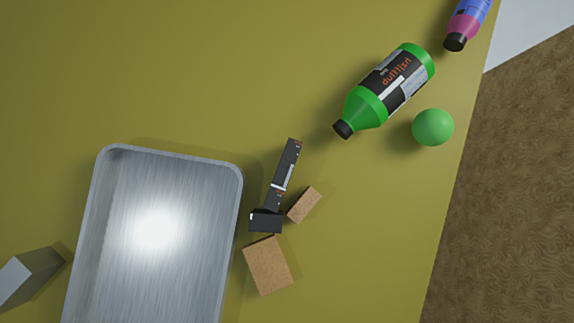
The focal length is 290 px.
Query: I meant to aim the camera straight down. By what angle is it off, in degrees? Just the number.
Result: 4
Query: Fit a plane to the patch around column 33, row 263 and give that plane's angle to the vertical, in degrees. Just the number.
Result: 0
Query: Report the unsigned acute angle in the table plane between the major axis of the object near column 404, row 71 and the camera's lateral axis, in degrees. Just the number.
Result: 43
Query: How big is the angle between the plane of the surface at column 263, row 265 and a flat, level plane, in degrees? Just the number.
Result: 0
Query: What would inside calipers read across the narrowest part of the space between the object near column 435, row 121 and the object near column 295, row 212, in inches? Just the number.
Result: 6.5
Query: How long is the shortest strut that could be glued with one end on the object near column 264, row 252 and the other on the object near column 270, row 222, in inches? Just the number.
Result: 0.4
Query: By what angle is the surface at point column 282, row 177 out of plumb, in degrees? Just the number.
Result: 90
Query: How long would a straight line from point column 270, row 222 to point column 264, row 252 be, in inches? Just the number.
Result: 2.6
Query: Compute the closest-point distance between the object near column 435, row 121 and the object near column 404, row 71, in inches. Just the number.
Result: 1.0
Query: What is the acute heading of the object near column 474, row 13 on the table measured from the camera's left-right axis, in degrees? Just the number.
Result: 61
